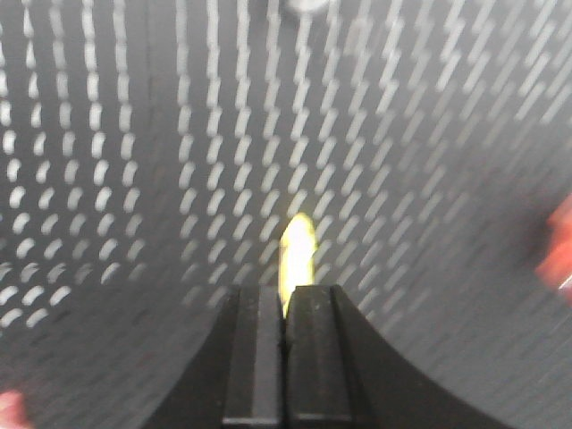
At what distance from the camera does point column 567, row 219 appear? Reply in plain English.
The distance from the camera to point column 567, row 219 is 271 mm.
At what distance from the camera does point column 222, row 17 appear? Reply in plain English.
The distance from the camera to point column 222, row 17 is 228 mm.
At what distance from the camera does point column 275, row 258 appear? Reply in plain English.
The distance from the camera to point column 275, row 258 is 273 mm.
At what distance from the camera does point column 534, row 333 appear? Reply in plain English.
The distance from the camera to point column 534, row 333 is 303 mm.
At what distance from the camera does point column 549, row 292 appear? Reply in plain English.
The distance from the camera to point column 549, row 292 is 293 mm.
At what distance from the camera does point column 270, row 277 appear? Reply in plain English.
The distance from the camera to point column 270, row 277 is 278 mm.
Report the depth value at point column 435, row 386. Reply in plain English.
Seen from the camera, point column 435, row 386 lies at a depth of 70 mm.
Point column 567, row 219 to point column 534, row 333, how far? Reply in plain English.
distance from point column 567, row 219 to point column 534, row 333 is roughly 86 mm
